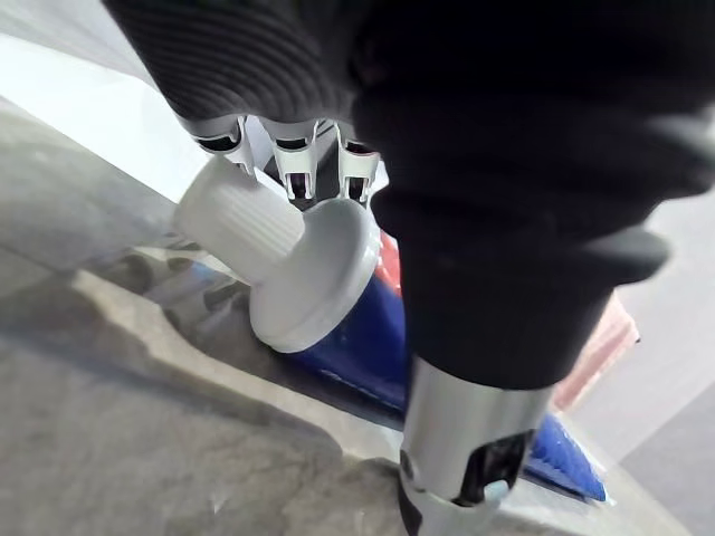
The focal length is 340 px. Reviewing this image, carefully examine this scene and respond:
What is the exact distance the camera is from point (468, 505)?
0.272ft

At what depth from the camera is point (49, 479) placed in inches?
2.61

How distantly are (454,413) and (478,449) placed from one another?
11 millimetres

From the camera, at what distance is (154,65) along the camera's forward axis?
70 millimetres

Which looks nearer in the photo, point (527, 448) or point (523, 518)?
point (527, 448)

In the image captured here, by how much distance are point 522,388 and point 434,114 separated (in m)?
0.05

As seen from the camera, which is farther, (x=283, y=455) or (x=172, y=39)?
(x=283, y=455)

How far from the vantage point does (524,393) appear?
6.2 cm

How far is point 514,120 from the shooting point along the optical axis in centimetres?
4.6

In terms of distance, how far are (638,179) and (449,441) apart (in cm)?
5.8

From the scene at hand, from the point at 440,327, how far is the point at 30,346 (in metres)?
0.08

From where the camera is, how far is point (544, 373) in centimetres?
6.1

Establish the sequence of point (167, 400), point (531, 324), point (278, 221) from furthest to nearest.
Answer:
point (278, 221), point (167, 400), point (531, 324)

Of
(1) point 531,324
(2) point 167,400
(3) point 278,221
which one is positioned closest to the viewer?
(1) point 531,324

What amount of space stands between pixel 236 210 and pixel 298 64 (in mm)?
61

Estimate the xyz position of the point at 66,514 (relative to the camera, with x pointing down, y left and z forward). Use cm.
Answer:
(4.5, 5.7, 6.4)

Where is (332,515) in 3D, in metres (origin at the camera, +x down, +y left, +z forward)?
(0.055, 0.008, 0.078)

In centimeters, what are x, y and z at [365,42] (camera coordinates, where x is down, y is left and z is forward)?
(-3.5, 0.0, 5.1)

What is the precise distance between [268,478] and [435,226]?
6.3 cm

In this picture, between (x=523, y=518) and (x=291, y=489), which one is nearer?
(x=291, y=489)

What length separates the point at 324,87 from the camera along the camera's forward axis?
6.6 cm

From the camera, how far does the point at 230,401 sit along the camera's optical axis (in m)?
0.09

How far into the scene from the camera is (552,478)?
0.20 m
